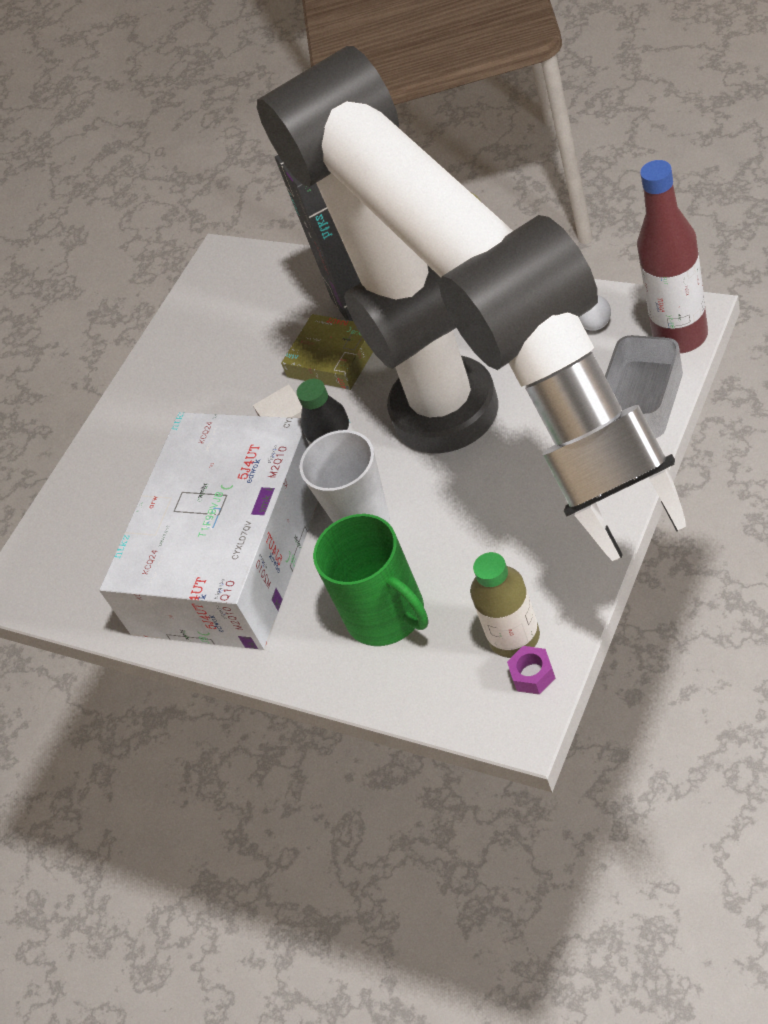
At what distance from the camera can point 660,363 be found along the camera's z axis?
1.599 m

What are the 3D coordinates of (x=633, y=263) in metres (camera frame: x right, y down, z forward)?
(0.473, -0.471, 2.817)

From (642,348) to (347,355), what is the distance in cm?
33.6

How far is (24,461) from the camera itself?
2.921 m

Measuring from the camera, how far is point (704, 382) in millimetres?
1576

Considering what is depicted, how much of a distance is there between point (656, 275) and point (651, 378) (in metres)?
0.121

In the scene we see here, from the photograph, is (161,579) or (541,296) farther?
(161,579)

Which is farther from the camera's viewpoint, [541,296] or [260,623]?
[260,623]

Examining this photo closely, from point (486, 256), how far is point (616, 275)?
1.656 meters

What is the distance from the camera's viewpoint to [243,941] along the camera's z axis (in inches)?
85.93

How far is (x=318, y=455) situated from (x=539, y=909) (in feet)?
2.919

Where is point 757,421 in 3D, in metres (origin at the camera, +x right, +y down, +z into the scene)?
(0.632, -0.153, 2.515)

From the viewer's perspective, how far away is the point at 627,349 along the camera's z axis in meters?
1.596

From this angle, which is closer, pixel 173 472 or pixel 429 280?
pixel 429 280

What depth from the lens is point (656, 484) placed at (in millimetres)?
1235

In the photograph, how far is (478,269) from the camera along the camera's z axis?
47.32 inches

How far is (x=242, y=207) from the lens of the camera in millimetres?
3226
